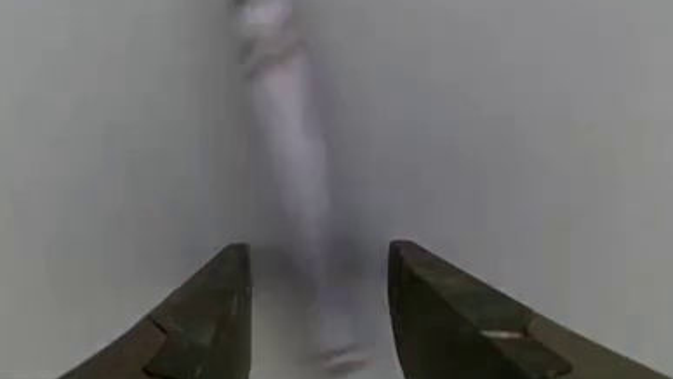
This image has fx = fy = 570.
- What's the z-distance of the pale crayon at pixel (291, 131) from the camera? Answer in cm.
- About 10.7 cm.
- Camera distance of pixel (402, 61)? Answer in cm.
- I'd say 10.7 cm.
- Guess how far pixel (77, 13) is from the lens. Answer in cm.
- Approximately 9.6 cm.
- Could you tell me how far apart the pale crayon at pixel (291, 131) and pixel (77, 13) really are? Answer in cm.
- ~4.4 cm
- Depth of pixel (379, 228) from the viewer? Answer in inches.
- The camera is 4.5 in from pixel (379, 228).
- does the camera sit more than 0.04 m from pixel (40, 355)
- Yes.
